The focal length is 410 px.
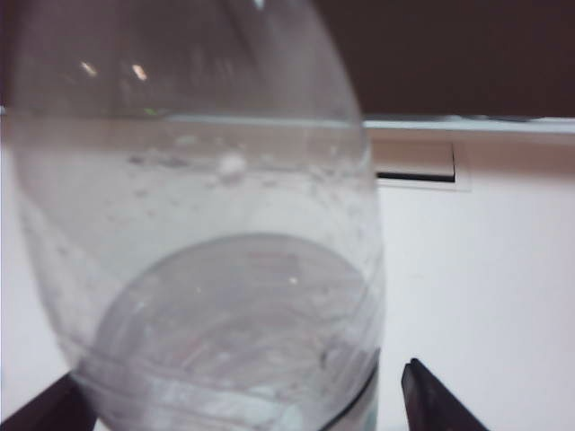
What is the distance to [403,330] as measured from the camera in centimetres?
24.4

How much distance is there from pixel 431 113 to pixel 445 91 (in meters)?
0.03

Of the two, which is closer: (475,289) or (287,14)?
(475,289)

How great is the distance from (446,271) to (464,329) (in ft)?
0.17

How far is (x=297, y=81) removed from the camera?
50.1 cm

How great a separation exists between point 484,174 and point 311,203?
0.17m

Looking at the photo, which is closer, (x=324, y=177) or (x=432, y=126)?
(x=324, y=177)

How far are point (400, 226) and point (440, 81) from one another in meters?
0.23

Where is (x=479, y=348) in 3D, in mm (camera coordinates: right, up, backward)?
(104, -75, -230)

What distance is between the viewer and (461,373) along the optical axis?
0.713 ft

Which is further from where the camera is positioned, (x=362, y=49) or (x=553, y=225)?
(x=362, y=49)

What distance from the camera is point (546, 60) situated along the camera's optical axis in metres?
0.43

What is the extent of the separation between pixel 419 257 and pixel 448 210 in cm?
7.4

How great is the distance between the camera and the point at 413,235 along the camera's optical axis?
325 mm

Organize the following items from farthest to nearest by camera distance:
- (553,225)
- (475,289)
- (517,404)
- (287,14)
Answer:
1. (287,14)
2. (553,225)
3. (475,289)
4. (517,404)

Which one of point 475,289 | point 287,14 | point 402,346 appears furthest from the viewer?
point 287,14

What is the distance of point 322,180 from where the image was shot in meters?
0.41

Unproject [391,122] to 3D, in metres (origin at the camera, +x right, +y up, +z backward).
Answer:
(0.128, 0.119, -0.530)

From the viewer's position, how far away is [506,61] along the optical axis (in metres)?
0.44

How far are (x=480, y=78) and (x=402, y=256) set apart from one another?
0.898ft

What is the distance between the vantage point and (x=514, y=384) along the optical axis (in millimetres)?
209

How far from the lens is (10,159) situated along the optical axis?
524 millimetres

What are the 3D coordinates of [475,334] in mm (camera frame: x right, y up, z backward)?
(106, -70, -238)
